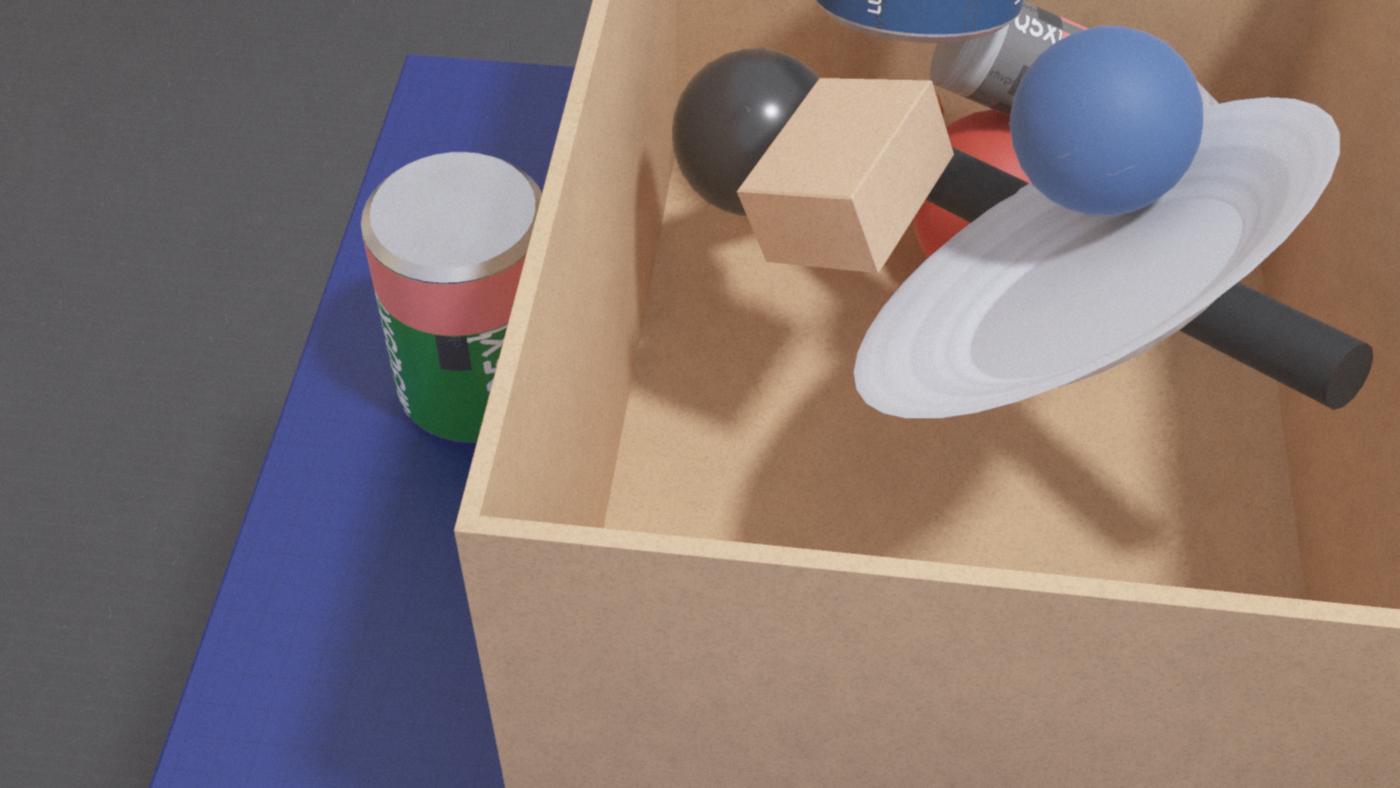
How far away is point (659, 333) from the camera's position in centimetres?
75.2

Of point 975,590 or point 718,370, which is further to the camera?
point 718,370

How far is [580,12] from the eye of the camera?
1.90m

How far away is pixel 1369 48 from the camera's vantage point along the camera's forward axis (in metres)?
0.65

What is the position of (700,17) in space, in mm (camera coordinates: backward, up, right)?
(-773, 179, 0)

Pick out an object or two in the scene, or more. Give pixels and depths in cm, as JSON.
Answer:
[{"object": "box", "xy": [847, 173], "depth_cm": 56.7}]

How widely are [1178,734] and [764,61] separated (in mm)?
301

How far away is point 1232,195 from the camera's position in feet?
1.82

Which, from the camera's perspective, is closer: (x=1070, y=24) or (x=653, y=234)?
(x=1070, y=24)

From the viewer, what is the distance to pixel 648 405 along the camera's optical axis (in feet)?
2.38

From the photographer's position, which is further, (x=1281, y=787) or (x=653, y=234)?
(x=653, y=234)

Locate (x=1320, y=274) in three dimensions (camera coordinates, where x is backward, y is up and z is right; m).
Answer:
(-0.684, 0.050, 0.261)

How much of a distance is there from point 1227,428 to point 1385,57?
174 mm

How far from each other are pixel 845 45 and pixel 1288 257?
226mm

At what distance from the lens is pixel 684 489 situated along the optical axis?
2.282ft

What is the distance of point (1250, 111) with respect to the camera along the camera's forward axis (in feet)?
1.88

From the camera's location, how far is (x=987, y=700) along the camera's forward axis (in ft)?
1.49

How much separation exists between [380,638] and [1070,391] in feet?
1.05
